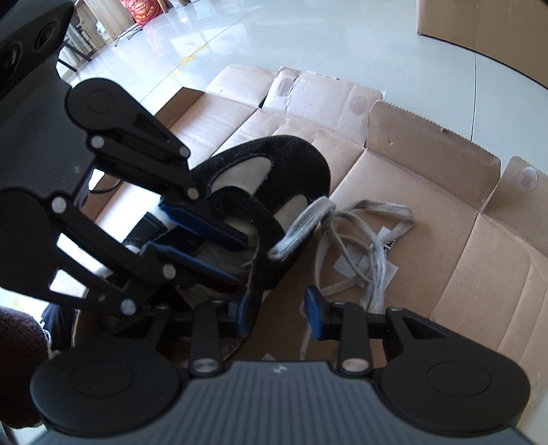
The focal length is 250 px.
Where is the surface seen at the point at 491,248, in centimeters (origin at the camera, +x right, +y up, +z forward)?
(17.9, -1.7, 16.3)

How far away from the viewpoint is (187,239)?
0.501 ft

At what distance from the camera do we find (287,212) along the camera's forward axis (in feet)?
0.554

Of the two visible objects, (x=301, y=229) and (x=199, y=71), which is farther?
(x=199, y=71)

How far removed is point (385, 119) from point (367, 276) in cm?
13.0

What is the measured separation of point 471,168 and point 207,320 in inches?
8.10

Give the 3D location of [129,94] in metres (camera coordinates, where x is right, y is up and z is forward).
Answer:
(-0.091, 0.080, 0.116)

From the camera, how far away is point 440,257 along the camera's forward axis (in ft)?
0.581

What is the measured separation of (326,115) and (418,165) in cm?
11.3

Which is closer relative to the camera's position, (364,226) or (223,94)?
(364,226)

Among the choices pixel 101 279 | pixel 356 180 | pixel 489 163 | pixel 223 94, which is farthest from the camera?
pixel 223 94

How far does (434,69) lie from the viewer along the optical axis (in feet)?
0.882

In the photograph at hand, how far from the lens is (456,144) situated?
152mm

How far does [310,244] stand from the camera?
211 millimetres

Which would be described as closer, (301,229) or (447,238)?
(301,229)

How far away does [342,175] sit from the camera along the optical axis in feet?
0.759

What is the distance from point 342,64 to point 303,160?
25.4 cm

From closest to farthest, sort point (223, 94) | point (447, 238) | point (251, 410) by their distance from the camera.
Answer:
point (251, 410), point (447, 238), point (223, 94)

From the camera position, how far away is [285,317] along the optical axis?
19.3cm

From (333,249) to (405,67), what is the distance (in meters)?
0.293

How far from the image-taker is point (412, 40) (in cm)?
31.1

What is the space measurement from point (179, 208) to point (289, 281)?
11.0cm

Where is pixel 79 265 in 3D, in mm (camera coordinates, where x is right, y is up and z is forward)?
(-84, -15, 80)
